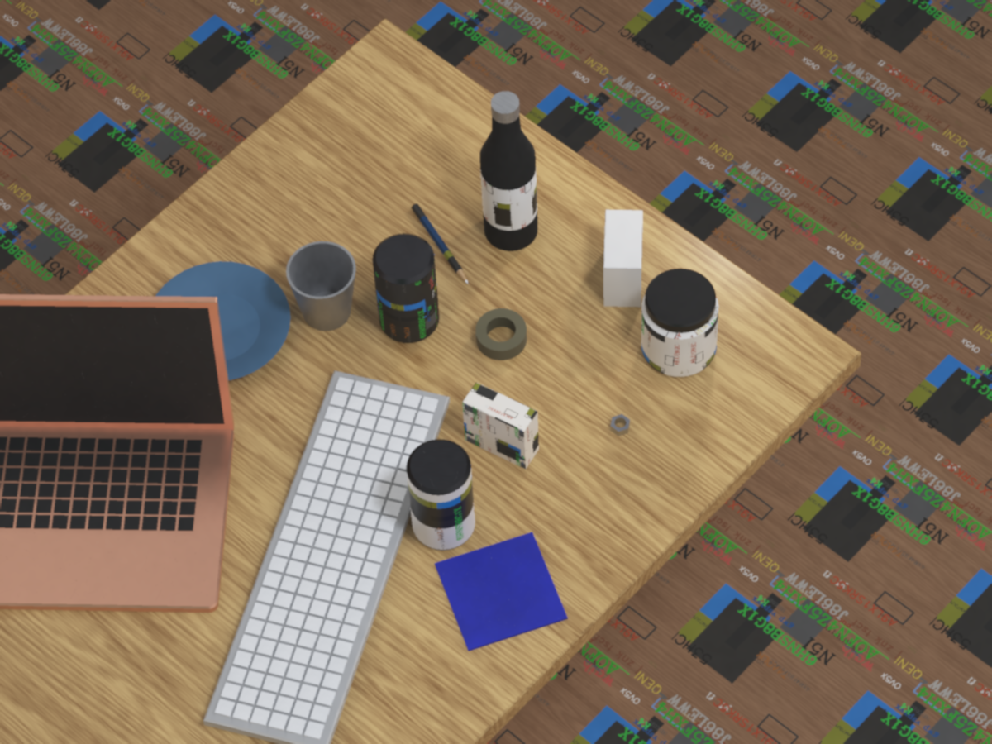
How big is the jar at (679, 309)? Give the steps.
Physical size ~ 11.9 cm
Endpoints: (679, 269), (679, 376)
Apparent size = 376 - 269 = 107 px
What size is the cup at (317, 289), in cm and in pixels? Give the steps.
Physical size ~ 9.4 cm
Endpoints: (313, 327), (324, 242)
Apparent size = sqrt((324 - 313)**2 + (327 - 242)**2) = 86 px
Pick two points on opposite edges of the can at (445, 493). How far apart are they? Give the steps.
Physical size ~ 6.4 cm
Endpoints: (409, 497), (472, 491)
Apparent size = sqrt((472 - 409)**2 + (497 - 491)**2) = 63 px
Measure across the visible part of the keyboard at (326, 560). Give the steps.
Physical size ~ 13.1 cm
Endpoints: (271, 541), (386, 581)
Apparent size = sqrt((386 - 271)**2 + (581 - 541)**2) = 122 px
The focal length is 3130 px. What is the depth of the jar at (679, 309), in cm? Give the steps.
Distance = focal length * physical size / apparent size = 3130 * 11.9 / 107 = 348.1 cm
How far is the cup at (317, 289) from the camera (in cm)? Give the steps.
Distance = focal length * physical size / apparent size = 3130 * 9.4 / 86 = 342.1 cm
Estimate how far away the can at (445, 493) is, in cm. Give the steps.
Distance = focal length * physical size / apparent size = 3130 * 6.4 / 63 = 318.0 cm
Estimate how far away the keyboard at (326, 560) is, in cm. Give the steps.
Distance = focal length * physical size / apparent size = 3130 * 13.1 / 122 = 336.1 cm
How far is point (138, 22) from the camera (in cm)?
468.6
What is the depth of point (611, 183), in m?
3.515
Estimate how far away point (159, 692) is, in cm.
318.9
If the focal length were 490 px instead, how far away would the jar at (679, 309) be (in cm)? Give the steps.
Distance = focal length * physical size / apparent size = 490 * 11.9 / 107 = 54.5 cm
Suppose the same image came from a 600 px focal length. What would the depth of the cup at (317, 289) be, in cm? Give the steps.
Distance = focal length * physical size / apparent size = 600 * 9.4 / 86 = 65.6 cm
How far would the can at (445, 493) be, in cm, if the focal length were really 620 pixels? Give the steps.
Distance = focal length * physical size / apparent size = 620 * 6.4 / 63 = 63.0 cm
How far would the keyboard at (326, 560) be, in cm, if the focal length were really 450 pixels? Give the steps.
Distance = focal length * physical size / apparent size = 450 * 13.1 / 122 = 48.3 cm
